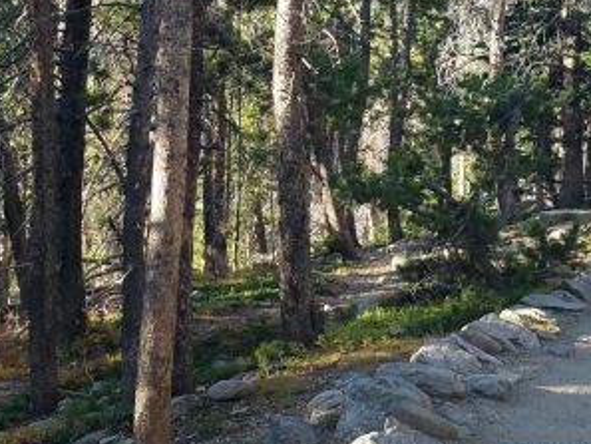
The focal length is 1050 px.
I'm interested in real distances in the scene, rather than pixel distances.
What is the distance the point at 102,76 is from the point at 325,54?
4402mm

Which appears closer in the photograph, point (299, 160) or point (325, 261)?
point (299, 160)

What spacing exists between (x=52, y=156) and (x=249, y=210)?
35.0 m

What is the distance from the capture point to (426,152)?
15345 mm

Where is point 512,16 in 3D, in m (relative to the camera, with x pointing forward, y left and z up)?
(25.68, -5.42, 5.12)

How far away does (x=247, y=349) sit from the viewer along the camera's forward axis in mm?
13386

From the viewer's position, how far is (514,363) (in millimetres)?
9828

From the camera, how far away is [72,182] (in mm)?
14994

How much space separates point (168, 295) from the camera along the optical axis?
22.7ft

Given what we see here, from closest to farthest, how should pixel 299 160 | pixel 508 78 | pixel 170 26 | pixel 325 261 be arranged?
pixel 170 26, pixel 299 160, pixel 508 78, pixel 325 261

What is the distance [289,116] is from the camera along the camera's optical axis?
1123 cm

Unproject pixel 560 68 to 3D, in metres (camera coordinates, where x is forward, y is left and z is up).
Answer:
(24.86, -6.40, 3.70)

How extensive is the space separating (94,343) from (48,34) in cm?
638

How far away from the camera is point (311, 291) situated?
1231 cm

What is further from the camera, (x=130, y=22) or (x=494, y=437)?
(x=130, y=22)

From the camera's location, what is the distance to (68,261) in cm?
1504

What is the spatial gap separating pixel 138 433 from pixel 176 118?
2.12 meters

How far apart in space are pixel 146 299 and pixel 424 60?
24.9m

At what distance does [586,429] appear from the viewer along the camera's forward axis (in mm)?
7821

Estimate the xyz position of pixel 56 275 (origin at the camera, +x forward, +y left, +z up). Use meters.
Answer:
(13.11, 2.93, -0.65)

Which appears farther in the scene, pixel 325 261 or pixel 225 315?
pixel 325 261

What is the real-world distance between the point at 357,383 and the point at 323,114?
12.2 m

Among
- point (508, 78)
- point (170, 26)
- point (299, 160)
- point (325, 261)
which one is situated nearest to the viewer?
point (170, 26)
